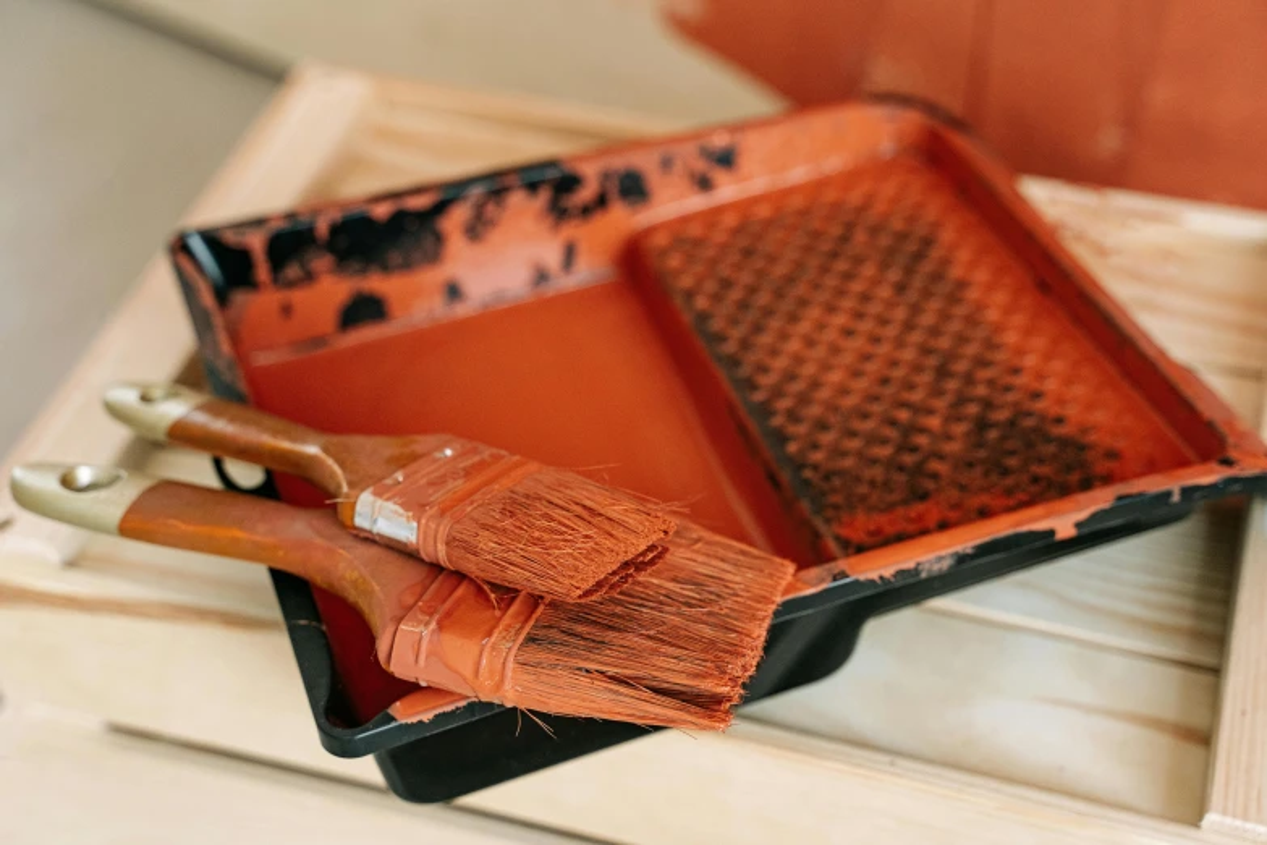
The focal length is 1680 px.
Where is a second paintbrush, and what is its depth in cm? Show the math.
Location: (431, 496)
Endpoints: (105, 399), (659, 559)
Apparent size = √((659 - 105)² + (559 - 399)²) = 577 px
Actual size ≈ 18.6 cm
Distance from the camera = focal length × actual size / apparent size = 1680 × 18.6 / 577 = 54.2 cm
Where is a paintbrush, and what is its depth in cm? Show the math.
Location: (457, 614)
Endpoints: (16, 491), (754, 666)
Apparent size = √((754 - 16)² + (666 - 491)²) = 758 px
Actual size ≈ 23.7 cm
Distance from the camera = focal length × actual size / apparent size = 1680 × 23.7 / 758 = 52.5 cm
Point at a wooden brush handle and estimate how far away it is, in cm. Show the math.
Location: (230, 533)
Endpoints: (13, 471), (424, 585)
Apparent size = √((424 - 13)² + (585 - 471)²) = 427 px
Actual size ≈ 14.6 cm
Distance from the camera = focal length × actual size / apparent size = 1680 × 14.6 / 427 = 57.4 cm
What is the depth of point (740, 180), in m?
0.810
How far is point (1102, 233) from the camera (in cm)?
83.5
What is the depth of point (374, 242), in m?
0.744
